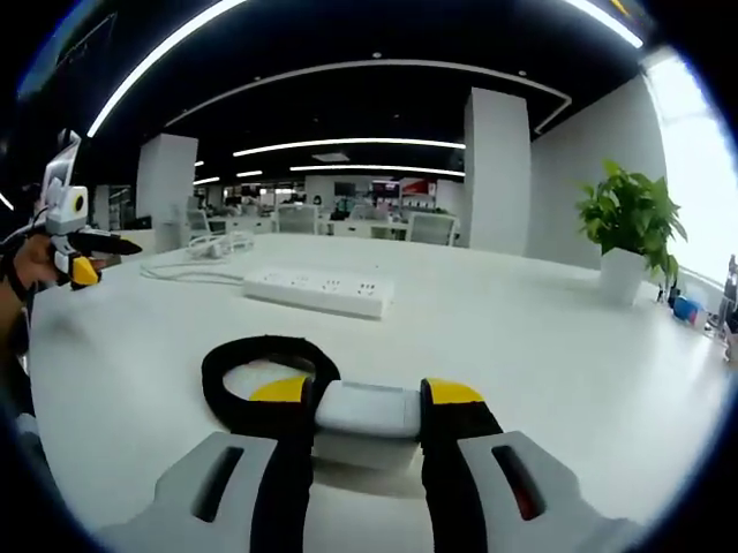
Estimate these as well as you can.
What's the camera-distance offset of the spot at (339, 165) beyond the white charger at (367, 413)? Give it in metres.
4.85
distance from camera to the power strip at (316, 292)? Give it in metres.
0.30
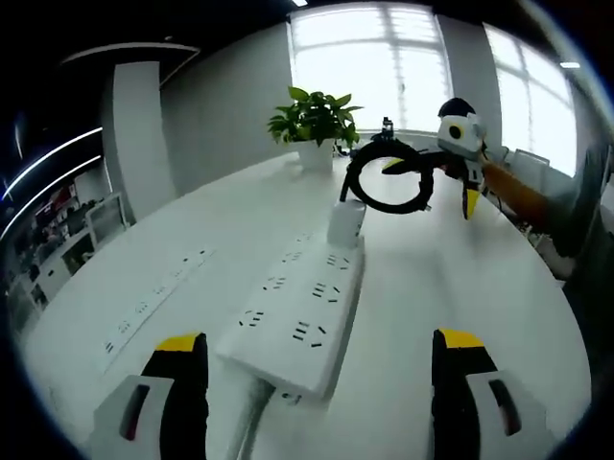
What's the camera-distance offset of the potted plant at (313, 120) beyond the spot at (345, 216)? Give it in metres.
0.42
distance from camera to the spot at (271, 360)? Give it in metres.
0.12
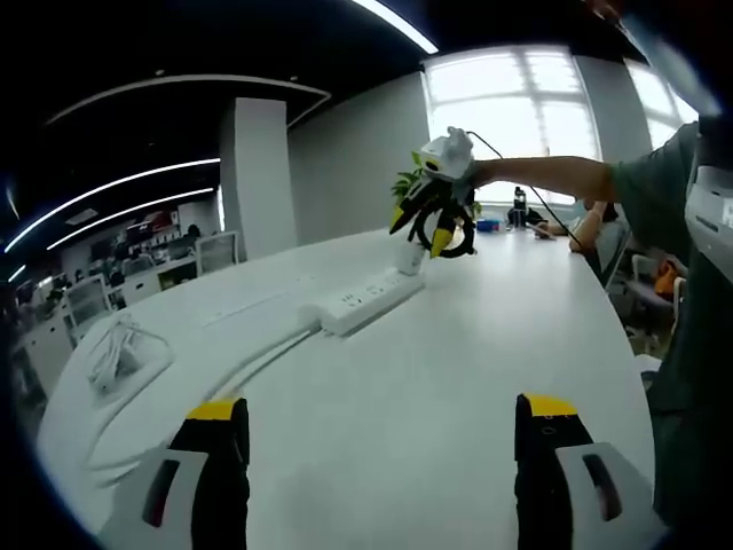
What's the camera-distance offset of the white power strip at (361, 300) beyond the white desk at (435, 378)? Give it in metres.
0.12
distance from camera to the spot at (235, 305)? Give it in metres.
0.39
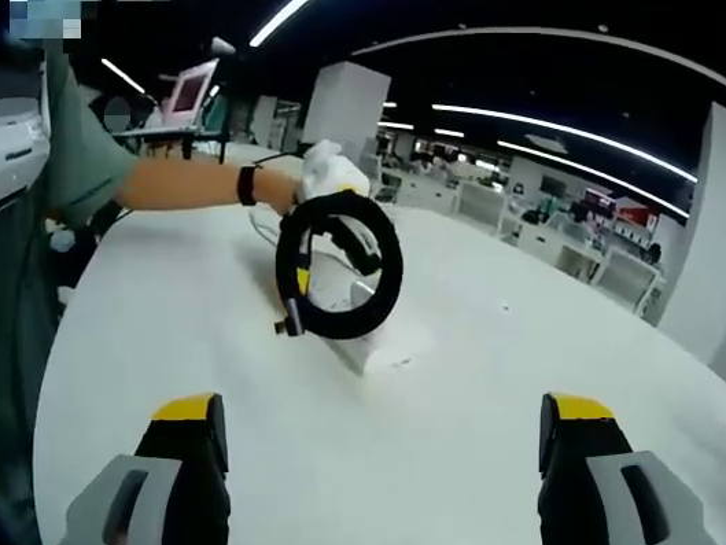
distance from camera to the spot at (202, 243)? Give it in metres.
0.42
